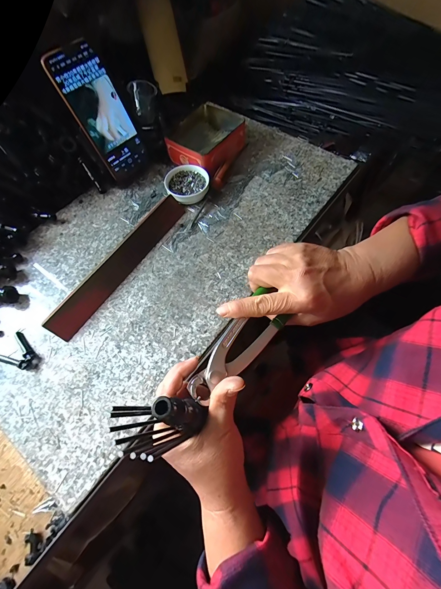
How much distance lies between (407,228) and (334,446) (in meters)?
0.234

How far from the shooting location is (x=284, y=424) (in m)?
0.386

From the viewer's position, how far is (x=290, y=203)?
1.420 ft

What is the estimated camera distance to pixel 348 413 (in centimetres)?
24.2

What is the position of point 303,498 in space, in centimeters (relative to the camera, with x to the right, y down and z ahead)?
(9.4, 22.9, 29.3)

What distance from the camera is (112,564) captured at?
84.0 centimetres

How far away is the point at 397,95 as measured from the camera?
1.518ft

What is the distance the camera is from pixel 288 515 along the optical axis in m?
0.340

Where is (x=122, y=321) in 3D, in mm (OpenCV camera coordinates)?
(-132, 36, 350)

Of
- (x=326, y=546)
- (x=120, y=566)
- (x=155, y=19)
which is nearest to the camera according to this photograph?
(x=326, y=546)

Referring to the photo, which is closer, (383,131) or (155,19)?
(383,131)

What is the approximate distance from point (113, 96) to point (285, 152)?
302 millimetres

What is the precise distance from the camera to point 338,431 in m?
0.252

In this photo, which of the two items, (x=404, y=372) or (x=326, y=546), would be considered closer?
(x=326, y=546)

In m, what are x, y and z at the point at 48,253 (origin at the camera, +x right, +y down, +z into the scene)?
(-0.269, -0.064, 0.408)

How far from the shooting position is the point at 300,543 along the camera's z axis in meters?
0.320

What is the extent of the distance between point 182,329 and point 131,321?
7.0 cm

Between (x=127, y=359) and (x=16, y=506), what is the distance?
189 millimetres

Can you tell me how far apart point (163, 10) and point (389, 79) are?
47.7 centimetres

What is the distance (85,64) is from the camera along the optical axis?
1.180ft

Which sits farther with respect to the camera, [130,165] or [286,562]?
[130,165]

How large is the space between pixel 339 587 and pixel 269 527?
84 millimetres

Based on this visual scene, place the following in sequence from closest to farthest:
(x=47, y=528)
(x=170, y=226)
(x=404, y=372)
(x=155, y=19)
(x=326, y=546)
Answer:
(x=326, y=546) → (x=404, y=372) → (x=47, y=528) → (x=170, y=226) → (x=155, y=19)
